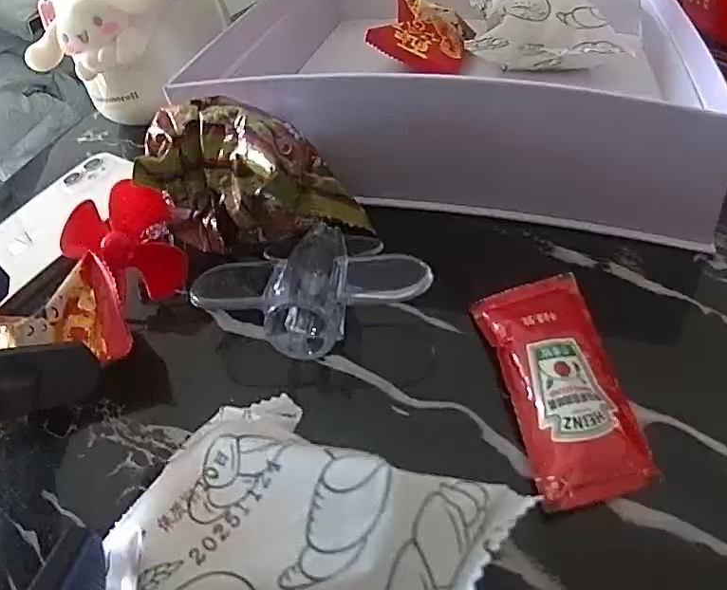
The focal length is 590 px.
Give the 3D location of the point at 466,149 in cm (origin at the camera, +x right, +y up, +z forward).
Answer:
(3.9, 5.4, 20.9)

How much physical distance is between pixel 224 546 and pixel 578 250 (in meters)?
0.167

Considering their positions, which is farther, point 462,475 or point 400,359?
point 400,359

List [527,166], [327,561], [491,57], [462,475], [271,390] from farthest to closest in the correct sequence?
[491,57] > [527,166] > [271,390] > [462,475] > [327,561]

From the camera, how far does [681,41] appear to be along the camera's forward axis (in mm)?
239

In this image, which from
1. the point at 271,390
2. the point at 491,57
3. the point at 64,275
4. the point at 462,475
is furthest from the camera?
the point at 491,57

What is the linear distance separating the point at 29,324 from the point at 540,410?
0.555 feet

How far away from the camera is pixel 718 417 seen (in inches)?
6.11

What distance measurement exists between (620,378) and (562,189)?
0.245 feet

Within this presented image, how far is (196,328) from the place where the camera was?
0.206 metres

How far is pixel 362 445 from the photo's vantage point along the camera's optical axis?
0.165 metres

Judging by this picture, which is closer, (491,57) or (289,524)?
(289,524)

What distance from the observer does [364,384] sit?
7.07 inches

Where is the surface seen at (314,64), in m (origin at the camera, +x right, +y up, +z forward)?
(-0.026, 0.146, 0.347)

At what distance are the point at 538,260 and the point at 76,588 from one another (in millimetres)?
182

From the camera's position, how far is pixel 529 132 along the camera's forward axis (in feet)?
0.641

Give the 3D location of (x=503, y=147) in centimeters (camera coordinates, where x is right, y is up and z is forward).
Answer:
(5.1, 5.4, 20.3)

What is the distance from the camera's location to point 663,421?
15.7 cm

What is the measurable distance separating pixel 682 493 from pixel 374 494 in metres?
0.100

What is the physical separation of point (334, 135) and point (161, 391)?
0.379 ft

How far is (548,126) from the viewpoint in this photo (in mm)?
191

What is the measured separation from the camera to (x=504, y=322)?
0.600ft

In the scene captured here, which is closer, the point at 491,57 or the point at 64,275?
the point at 64,275
